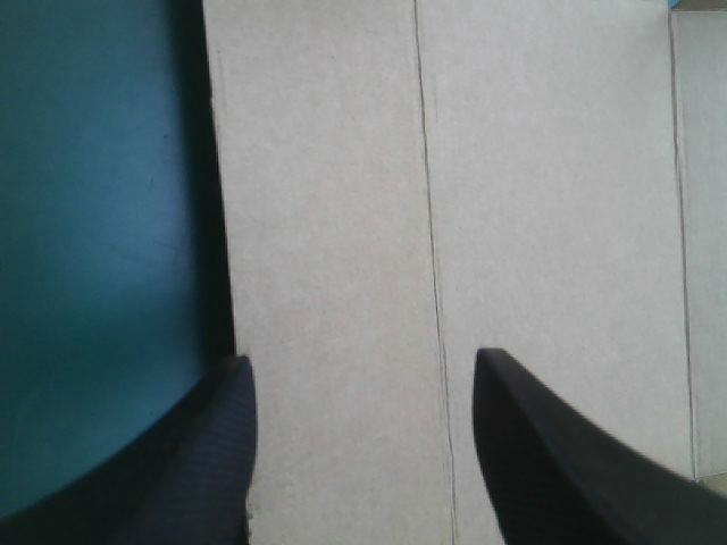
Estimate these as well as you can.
From where the picture was taken, the spot at pixel (350,32) is about 9 in away.
As for the spot at pixel (314,241) and the spot at pixel (138,41), the farther away is the spot at pixel (314,241).
Out of the spot at pixel (393,99) and the spot at pixel (686,103), the one further from the camera is the spot at pixel (686,103).
The difference in camera distance, the spot at pixel (620,385) minus the spot at pixel (302,493), is 4 in.
The spot at pixel (314,241) and the spot at pixel (302,493) are 4 in apart.
